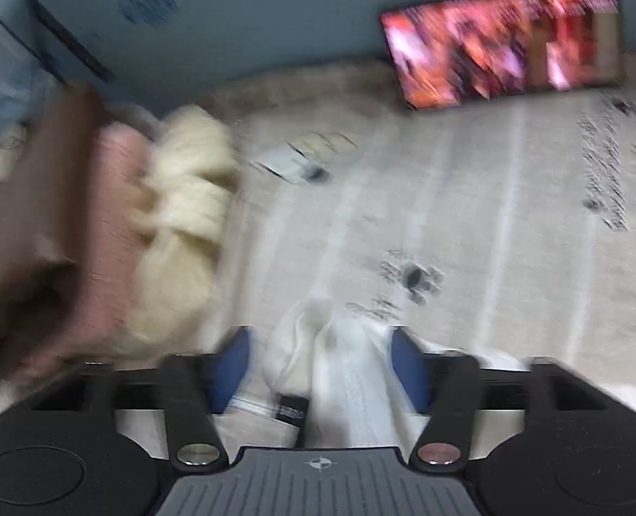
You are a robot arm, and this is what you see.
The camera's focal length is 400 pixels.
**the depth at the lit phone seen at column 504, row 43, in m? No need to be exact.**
0.21 m.

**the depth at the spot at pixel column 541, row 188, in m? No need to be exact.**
0.20 m.

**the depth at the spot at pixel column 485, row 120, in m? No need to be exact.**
0.24 m.

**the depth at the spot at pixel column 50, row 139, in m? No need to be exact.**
0.23 m.

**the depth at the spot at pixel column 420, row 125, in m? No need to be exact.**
0.25 m.

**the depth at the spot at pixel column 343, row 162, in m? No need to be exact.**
0.26 m.

